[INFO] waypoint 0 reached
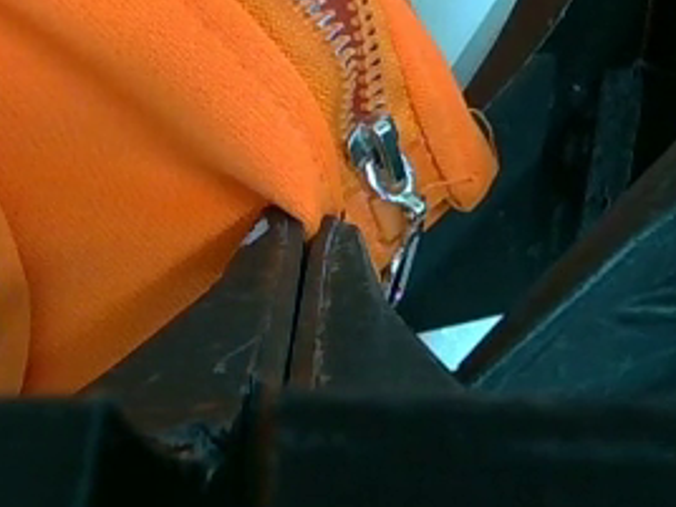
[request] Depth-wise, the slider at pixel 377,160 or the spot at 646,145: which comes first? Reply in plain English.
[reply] The slider at pixel 377,160, it seems.
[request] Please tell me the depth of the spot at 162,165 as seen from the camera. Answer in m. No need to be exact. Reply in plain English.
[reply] 0.15 metres, roughly.
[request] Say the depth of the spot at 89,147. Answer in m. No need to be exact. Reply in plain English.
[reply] It's 0.15 metres away.
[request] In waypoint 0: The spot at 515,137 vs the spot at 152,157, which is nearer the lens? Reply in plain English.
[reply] The spot at 152,157 is closer to the camera.
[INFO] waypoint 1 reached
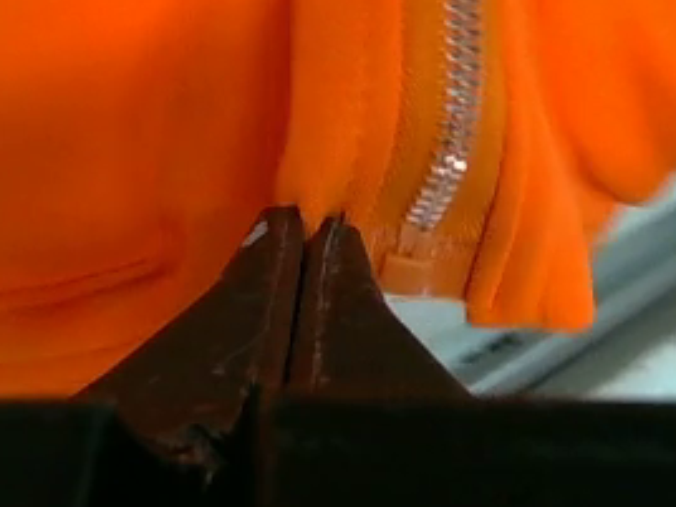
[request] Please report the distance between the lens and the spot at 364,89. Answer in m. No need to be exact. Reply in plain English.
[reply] It's roughly 0.15 metres from the lens.
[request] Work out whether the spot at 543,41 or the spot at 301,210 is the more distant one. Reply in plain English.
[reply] Probably the spot at 543,41.
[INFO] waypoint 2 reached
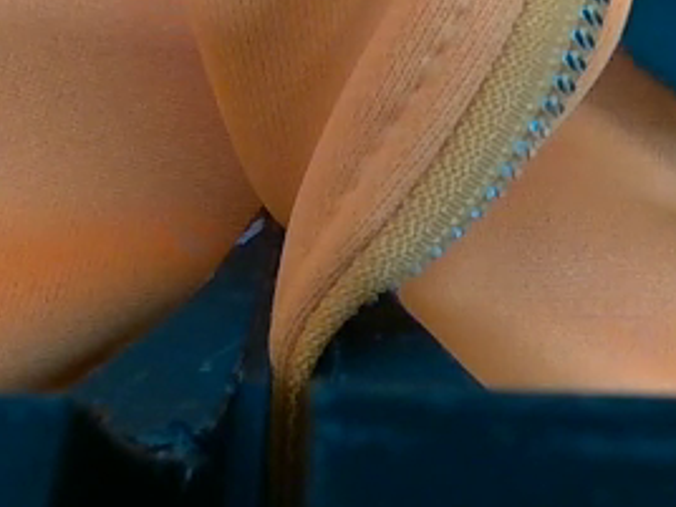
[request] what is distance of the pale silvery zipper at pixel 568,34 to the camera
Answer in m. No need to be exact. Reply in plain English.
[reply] That's 0.09 metres.
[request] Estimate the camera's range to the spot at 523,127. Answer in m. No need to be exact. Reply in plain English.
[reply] It's 0.10 metres away.
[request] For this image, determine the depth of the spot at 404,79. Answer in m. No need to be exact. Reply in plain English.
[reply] It's 0.09 metres away.
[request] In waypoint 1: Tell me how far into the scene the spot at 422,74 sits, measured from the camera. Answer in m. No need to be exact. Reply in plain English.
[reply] The camera is 0.15 metres from the spot at 422,74.
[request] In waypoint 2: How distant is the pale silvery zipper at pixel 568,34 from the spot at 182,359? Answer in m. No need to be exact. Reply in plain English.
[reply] 0.05 metres or so.
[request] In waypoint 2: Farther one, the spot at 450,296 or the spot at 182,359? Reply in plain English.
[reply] The spot at 450,296 is further away.
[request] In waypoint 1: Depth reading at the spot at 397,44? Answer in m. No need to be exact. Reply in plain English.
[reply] Roughly 0.15 metres.
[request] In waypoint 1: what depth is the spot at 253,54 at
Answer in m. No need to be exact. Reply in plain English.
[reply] I'd say 0.18 metres.
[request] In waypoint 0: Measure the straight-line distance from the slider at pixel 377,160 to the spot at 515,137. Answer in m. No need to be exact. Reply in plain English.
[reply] Around 0.04 metres, point to point.
